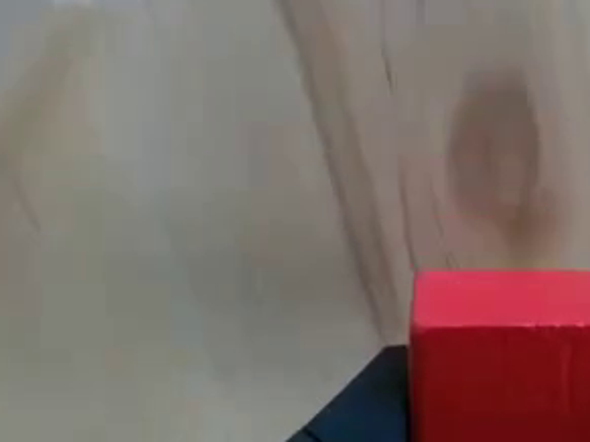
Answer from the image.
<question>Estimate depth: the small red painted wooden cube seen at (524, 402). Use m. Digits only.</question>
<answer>0.076</answer>
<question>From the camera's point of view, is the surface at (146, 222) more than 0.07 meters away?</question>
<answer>Yes</answer>
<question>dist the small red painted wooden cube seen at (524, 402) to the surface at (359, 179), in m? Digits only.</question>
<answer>0.056</answer>
